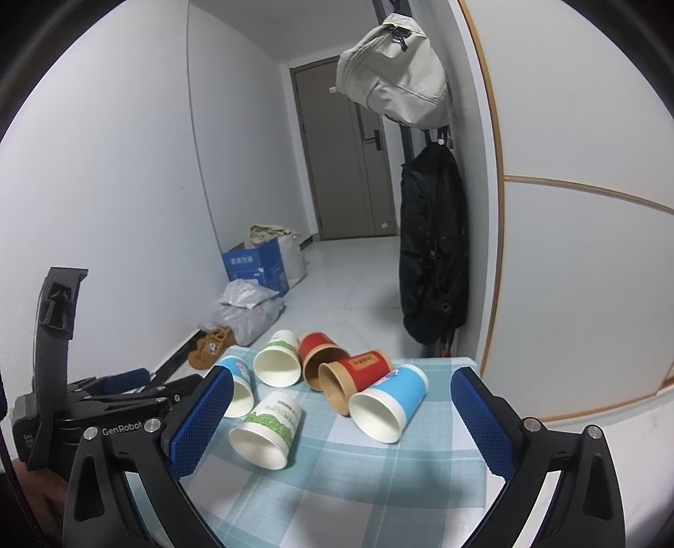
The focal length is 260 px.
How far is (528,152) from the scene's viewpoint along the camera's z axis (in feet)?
0.842

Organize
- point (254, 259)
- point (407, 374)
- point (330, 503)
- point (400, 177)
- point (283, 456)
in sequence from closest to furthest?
point (330, 503) < point (283, 456) < point (407, 374) < point (254, 259) < point (400, 177)

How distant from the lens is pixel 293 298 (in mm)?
1634

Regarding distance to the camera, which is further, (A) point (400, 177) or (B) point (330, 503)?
(A) point (400, 177)

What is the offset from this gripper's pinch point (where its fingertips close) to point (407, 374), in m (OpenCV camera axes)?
(0.072, 0.058, 0.158)

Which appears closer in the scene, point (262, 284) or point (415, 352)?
point (415, 352)

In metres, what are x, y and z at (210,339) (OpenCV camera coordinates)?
(-0.643, 0.225, 1.121)

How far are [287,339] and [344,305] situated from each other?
1.070 m

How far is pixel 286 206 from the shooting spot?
227.5 cm

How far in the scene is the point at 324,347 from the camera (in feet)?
1.120

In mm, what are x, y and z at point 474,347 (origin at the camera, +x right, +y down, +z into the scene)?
(250, 105, 449)

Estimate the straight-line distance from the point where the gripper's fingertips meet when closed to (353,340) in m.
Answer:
1.054

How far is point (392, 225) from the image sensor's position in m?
2.570

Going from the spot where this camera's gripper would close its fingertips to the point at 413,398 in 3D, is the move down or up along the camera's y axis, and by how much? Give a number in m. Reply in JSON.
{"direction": "down", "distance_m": 0.081}

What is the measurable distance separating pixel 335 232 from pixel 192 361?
2.063 meters

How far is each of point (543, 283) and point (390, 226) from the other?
234.9 centimetres

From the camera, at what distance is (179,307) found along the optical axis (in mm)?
1158

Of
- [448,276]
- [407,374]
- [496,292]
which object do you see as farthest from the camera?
[448,276]

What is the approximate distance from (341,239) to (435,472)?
266.0 centimetres

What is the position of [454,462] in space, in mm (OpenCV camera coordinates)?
(118, 181, 216)

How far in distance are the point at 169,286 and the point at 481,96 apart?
54.65 inches

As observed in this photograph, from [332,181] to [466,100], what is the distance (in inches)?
93.35

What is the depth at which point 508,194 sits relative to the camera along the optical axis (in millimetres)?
296

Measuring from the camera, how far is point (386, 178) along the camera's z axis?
2349 mm

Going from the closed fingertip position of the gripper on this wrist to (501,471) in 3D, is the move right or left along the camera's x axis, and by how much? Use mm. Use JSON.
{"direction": "right", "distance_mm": 50}

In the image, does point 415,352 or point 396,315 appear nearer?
point 415,352

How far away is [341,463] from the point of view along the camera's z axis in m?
0.247
